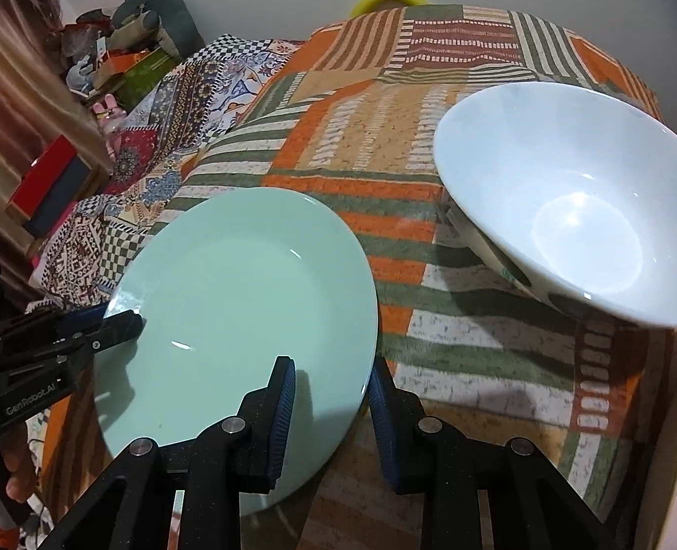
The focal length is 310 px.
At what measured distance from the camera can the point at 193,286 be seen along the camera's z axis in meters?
0.172

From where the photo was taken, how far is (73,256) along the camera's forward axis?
18.92 inches

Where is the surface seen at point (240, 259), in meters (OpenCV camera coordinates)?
(-0.055, -0.009, 0.169)

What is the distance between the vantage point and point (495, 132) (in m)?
0.124

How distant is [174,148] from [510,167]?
2.392 ft

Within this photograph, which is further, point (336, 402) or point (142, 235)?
point (142, 235)

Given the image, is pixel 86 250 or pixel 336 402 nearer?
pixel 336 402

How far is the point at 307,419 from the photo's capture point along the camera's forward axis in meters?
0.112

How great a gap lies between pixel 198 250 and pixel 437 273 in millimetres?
143

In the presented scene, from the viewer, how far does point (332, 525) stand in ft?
0.294

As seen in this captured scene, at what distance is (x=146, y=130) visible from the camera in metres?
0.620

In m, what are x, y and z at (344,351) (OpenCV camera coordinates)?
(0.002, 0.031, 0.122)

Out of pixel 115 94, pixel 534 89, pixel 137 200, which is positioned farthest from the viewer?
pixel 115 94

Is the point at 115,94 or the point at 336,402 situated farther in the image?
the point at 115,94

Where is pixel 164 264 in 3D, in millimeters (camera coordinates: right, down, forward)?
(-117, -9, 185)

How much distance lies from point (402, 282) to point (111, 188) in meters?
0.841

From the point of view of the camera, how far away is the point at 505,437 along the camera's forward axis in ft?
0.276

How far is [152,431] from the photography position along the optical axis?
0.128m

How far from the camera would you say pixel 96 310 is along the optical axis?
168 mm

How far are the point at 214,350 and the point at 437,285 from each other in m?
0.115

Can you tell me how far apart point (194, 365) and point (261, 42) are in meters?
0.806

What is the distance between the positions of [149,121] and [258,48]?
0.336 m

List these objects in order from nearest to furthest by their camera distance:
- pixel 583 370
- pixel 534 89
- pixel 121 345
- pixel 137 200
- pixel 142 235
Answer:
pixel 583 370 < pixel 534 89 < pixel 121 345 < pixel 142 235 < pixel 137 200
